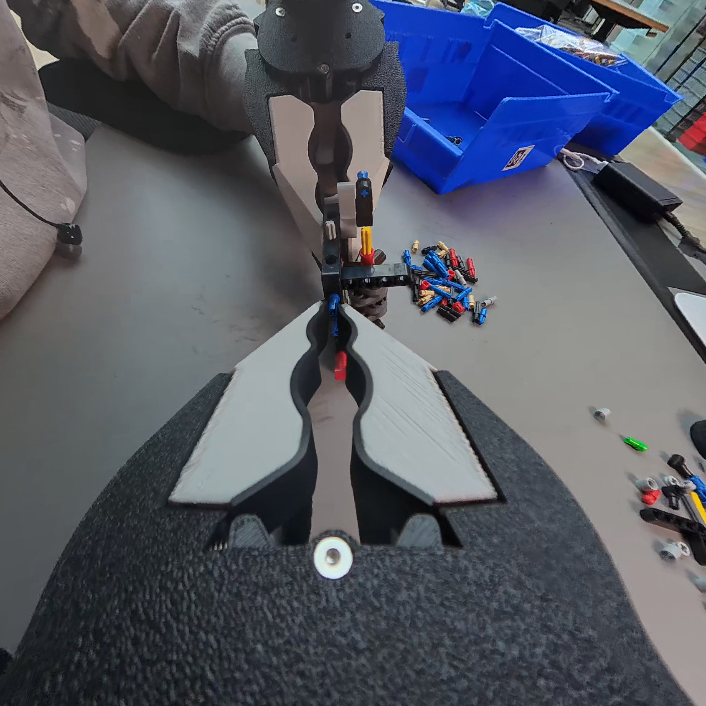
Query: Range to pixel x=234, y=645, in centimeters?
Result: 4.4 cm
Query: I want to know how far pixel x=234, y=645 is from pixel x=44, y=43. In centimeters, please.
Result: 44.7 cm
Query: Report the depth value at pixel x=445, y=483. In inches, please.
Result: 2.7 in
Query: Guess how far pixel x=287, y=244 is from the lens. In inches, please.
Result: 10.4 in
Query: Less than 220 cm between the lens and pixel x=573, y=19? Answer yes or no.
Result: no
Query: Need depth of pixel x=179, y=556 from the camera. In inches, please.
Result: 2.2 in
